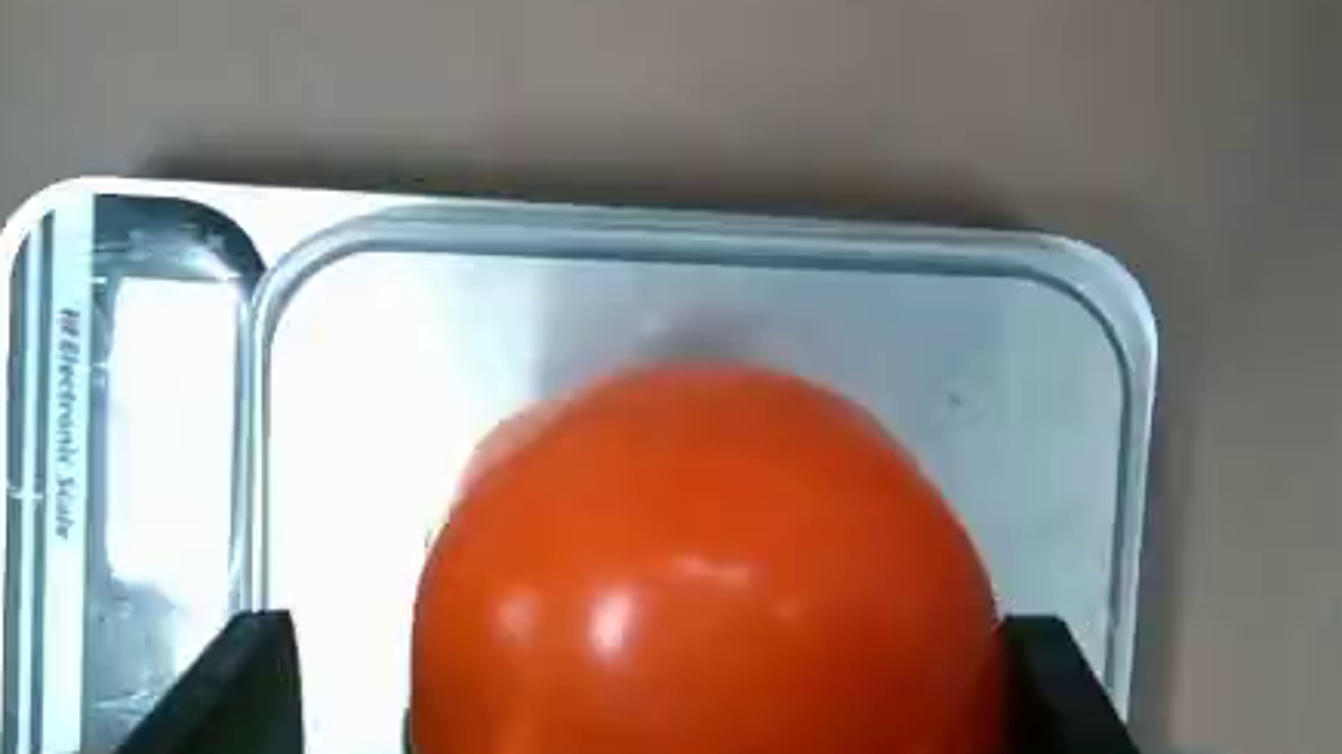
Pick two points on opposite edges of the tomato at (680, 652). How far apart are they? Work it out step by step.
Actual span ≈ 6.6 cm
Edge pixels: (410, 652), (1008, 652)
Apparent span = 1008 - 410 = 598 px
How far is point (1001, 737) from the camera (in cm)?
13.2
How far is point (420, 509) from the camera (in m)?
0.197
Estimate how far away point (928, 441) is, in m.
0.198
